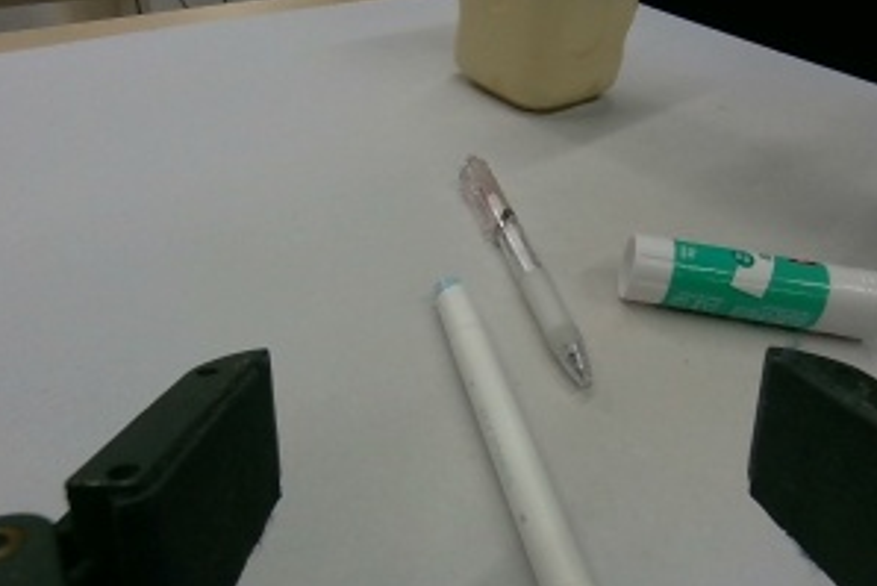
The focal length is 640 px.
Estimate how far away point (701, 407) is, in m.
0.208
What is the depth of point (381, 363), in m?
0.206
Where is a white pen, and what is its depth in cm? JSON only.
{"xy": [519, 475], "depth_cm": 17.2}
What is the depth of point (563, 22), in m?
0.336
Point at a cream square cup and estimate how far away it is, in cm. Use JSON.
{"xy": [542, 39], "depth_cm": 34.1}
